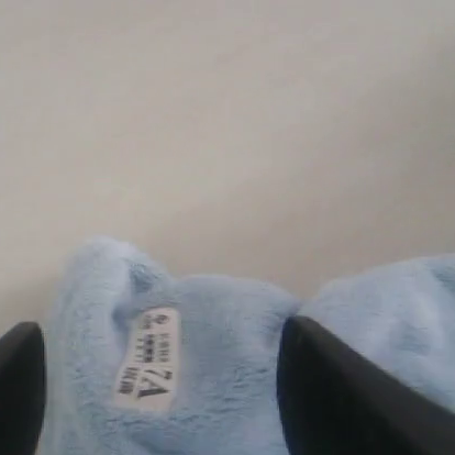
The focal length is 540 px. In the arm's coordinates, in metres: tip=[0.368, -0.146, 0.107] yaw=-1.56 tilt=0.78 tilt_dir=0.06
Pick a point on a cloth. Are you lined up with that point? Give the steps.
Cloth: at (219, 441)
Going straight down, the gripper lands at: (176, 415)
Gap right in the image ~ 0.014 m
Gap up in the image ~ -0.008 m
Image right, in the arm's axes = (cos(yaw), sin(yaw)) = (cos(-1.56), sin(-1.56)) = (0.011, -1.000)
Image up, in the arm's axes = (-sin(yaw), cos(yaw)) = (1.000, 0.011)
Move = gap right * image right + gap up * image up = 0.014 * (0.011, -1.000) + (-0.008) * (1.000, 0.011) = (-0.008, -0.014) m
Target = tip + move = (0.368, -0.146) + (-0.008, -0.014) = (0.360, -0.160) m
Distance to move = sqrt((-0.008)**2 + (-0.014)**2) = 0.016 m
Lined up (within 0.02 m)? 0.016 < 0.02, so yes
